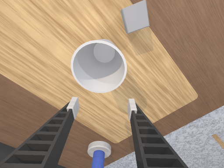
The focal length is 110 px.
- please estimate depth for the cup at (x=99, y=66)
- Approximately 0.223 meters.
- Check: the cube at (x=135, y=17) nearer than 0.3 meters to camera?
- yes
